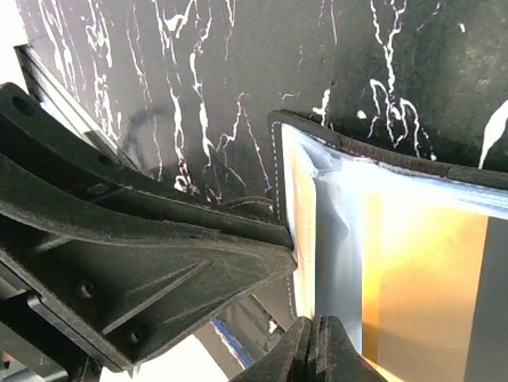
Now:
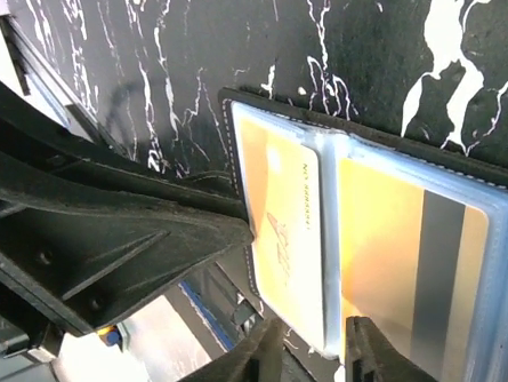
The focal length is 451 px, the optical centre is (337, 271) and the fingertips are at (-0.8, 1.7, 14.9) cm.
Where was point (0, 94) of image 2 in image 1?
[45, 123]
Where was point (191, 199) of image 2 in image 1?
[233, 226]
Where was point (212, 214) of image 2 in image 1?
[256, 242]
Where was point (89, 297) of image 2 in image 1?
[128, 331]
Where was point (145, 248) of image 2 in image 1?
[187, 279]
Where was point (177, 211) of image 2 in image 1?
[221, 239]
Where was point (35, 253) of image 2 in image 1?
[77, 286]
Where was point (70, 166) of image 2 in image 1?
[112, 195]
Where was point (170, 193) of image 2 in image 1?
[212, 221]
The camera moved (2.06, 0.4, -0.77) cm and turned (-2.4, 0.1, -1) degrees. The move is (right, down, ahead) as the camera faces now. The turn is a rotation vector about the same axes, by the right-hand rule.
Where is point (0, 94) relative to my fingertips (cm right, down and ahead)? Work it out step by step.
Match in image 1: (45, 123)
Lens distortion: small
With the camera's turn undone = (45, 123) rotated by (2.4, -0.1, 1) degrees = (42, 96)
Parallax in x = 42 - 0 = 42 px
Pixels from centre = 42 - 337 = -295 px
Depth = (focal length * move right - pixels from centre * move ahead) / parallax = (451 * 2.06 - (-295) * (-0.77)) / 42 = (929.06 - 227.15) / 42 = 701.91 / 42 = 16.7 cm
Right of the camera ≈ -12.7 cm
Down from the camera ≈ -6.7 cm
Offset = (right, down, depth) - fingertips = (-12.7, -6.7, 16.7) - (-0.8, 1.7, 14.9) = (-11.9, -8.4, 1.8) cm
If I closed now, would that point be between the fingertips? no
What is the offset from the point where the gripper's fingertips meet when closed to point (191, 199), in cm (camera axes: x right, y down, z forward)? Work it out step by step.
Match in image 1: (233, 226)
Lens distortion: small
With the camera's turn undone = (233, 226) rotated by (2.4, -0.1, 1) degrees = (233, 205)
Parallax in x = 233 - 191 = 42 px
Pixels from centre = 233 - 337 = -104 px
Depth = (focal length * move right - pixels from centre * move ahead) / parallax = (451 * 2.06 - (-104) * (-0.77)) / 42 = (929.06 - 80.08) / 42 = 848.98 / 42 = 20.2 cm
Right of the camera = (x - centre x) * depth / focal length = (191 - 337) * 20.2 / 451 = -6.5 cm
Down from the camera = (y - centre y) * depth / focal length = (199 - 271) * 20.2 / 451 = -3.2 cm
Offset = (right, down, depth) - fingertips = (-6.5, -3.2, 20.2) - (-0.8, 1.7, 14.9) = (-5.7, -4.9, 5.3) cm
If I closed now, would that point be between the fingertips? no
